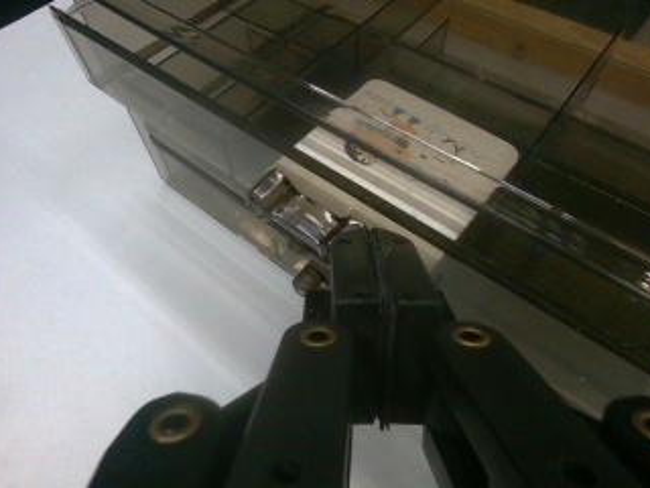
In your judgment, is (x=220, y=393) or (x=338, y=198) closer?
(x=338, y=198)

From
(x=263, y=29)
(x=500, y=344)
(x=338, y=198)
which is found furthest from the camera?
(x=263, y=29)

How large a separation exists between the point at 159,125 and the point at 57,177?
0.109 m

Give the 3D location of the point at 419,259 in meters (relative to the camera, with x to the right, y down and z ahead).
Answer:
(0.018, 0.003, 0.086)

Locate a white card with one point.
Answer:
[423,139]

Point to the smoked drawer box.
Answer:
(545, 131)

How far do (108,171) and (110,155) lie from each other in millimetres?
12

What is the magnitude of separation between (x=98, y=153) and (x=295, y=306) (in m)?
0.148

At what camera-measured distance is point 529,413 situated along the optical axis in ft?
0.180

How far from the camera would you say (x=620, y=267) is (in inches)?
2.81

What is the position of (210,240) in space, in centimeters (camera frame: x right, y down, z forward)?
(-5.6, -0.1, 21.4)

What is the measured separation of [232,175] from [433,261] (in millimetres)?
98

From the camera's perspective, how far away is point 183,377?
7.07 inches

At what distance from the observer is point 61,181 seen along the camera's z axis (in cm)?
23.6

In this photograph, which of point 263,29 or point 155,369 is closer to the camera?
point 155,369

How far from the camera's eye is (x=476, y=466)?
61 millimetres

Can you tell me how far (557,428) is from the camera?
0.173 ft

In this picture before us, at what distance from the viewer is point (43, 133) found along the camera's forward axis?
0.256m

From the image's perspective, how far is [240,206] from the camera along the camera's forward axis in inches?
7.29
